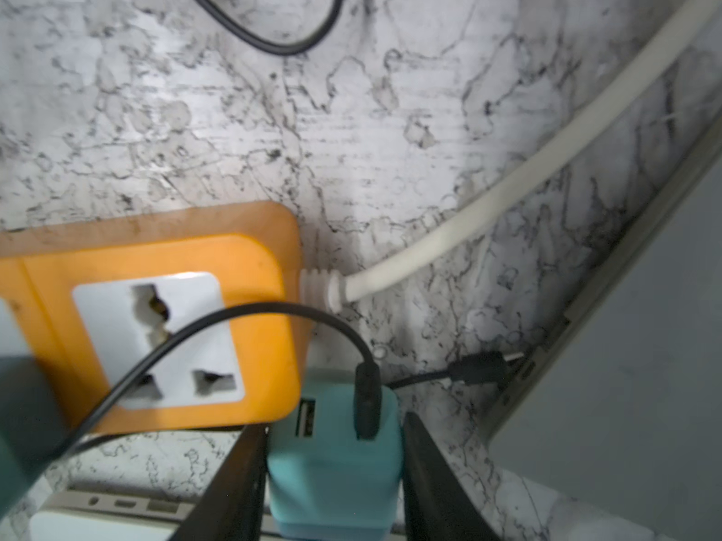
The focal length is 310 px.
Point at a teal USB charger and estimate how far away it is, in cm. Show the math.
Pixel: (335, 475)
Endpoints: (267, 457), (402, 466)
Size in pixels = √((402 - 267)² + (466 - 457)²) = 135 px
Actual size ≈ 3.7 cm
Distance = focal length · actual size / size in pixels = 310 · 3.7 / 135 = 8.5 cm
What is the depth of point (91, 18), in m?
0.078
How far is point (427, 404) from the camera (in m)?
0.120
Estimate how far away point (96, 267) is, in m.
0.067
